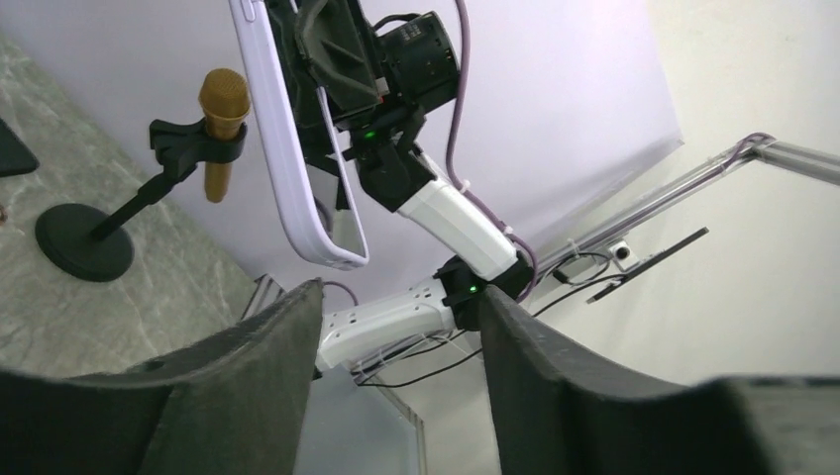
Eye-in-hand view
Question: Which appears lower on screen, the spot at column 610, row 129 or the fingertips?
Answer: The fingertips.

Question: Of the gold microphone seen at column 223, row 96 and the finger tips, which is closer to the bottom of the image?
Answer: The finger tips.

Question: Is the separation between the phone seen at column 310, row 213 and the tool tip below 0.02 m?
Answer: No.

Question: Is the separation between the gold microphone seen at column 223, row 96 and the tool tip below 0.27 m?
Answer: No.

